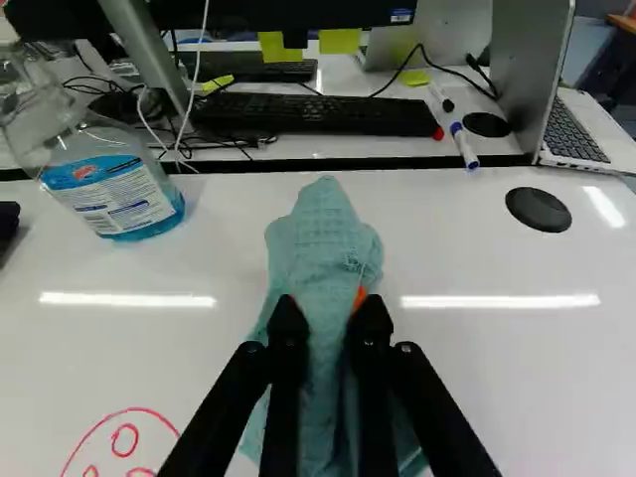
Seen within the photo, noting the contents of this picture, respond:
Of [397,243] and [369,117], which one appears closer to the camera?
[397,243]

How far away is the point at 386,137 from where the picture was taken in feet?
1.454

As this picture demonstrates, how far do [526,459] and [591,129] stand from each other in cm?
58.7

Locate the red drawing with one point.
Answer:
[123,447]

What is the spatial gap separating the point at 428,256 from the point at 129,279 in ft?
1.224

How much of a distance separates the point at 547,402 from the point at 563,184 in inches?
13.66

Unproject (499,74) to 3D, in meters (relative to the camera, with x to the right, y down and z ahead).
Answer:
(0.349, -0.352, 0.471)

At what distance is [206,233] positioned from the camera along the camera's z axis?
1.074 ft

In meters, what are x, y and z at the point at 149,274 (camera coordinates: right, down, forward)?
(-0.220, 0.034, 0.291)

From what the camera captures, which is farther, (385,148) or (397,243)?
(385,148)

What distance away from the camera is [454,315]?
0.261m

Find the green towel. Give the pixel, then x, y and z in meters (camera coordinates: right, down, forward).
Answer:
(324, 234), at (-0.002, -0.009, 0.160)

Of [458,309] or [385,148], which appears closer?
[458,309]

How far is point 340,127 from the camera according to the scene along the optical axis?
17.07 inches

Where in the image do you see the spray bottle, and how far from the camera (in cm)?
(119, 193), 26.2 cm

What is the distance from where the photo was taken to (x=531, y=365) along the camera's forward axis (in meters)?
0.231

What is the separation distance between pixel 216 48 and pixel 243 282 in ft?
2.604

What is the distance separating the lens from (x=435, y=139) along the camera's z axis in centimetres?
43.8

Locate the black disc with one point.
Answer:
(539, 210)

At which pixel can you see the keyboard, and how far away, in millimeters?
(313, 115), 429 millimeters

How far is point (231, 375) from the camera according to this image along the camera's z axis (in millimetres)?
109

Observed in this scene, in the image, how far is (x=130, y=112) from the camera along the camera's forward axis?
16.41 inches
